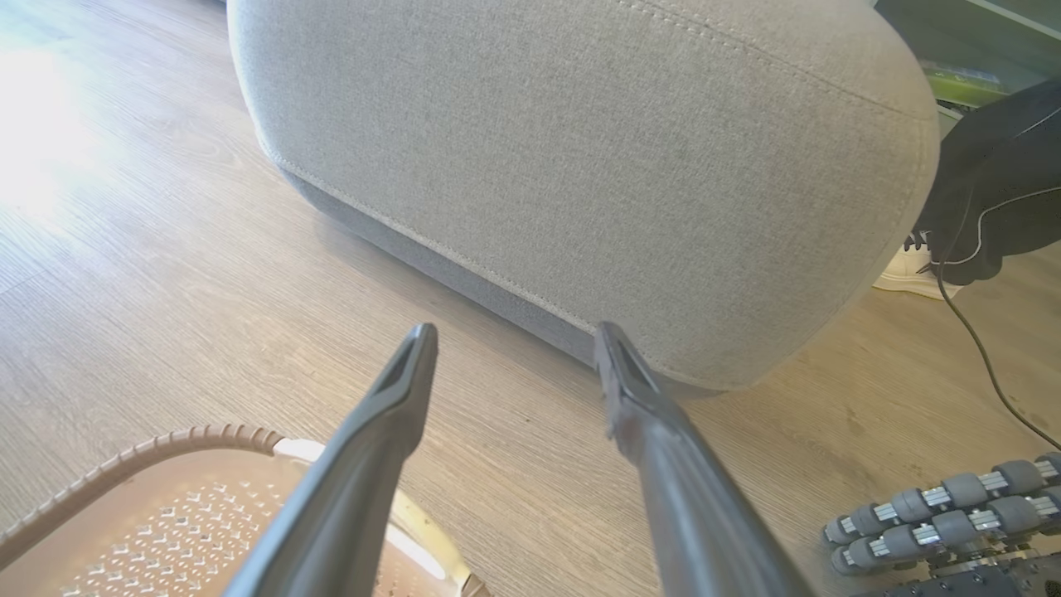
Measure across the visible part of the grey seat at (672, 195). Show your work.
Physical span ~ 52.3 cm
Endpoints: (304, 195), (925, 195)
Apparent span = 925 - 304 = 621 px
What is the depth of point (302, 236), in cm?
50.2
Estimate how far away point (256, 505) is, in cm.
23.7
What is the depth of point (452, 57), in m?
0.27
